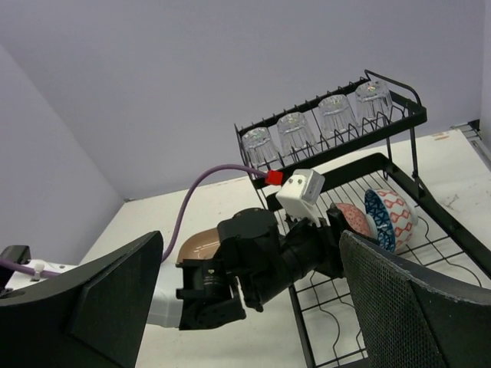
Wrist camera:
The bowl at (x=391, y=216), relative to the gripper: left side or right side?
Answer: Confirmed: right.
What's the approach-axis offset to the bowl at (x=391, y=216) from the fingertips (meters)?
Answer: About 0.180 meters, forward only.
